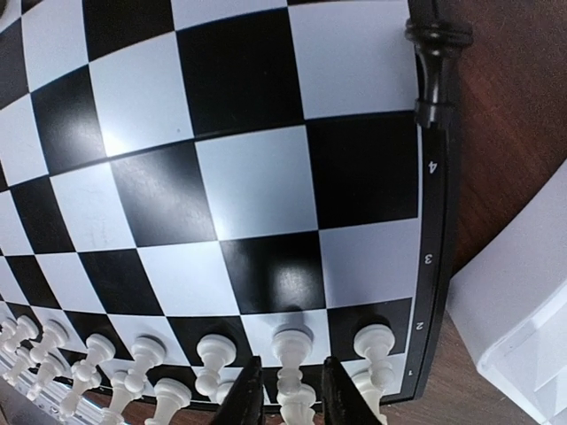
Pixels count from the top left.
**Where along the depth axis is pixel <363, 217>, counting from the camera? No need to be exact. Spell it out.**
nine centimetres

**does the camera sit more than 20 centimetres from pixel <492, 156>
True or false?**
false

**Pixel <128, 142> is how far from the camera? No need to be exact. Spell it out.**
eight centimetres

